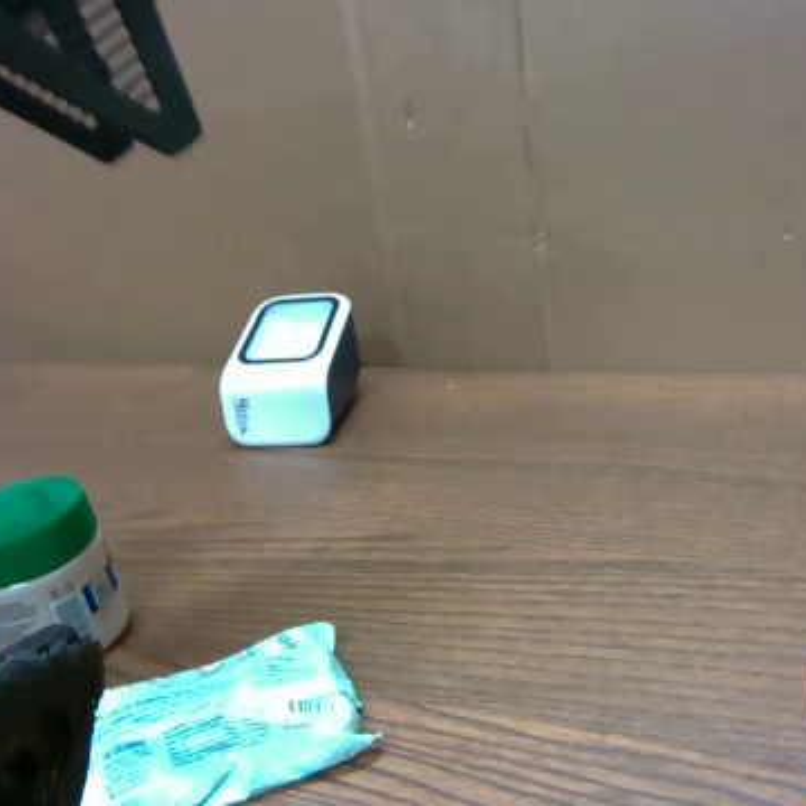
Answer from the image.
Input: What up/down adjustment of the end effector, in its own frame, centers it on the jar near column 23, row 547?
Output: Down: 0.132 meters
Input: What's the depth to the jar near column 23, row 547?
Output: 0.338 meters
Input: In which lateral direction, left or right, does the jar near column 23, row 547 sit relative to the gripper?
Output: Left
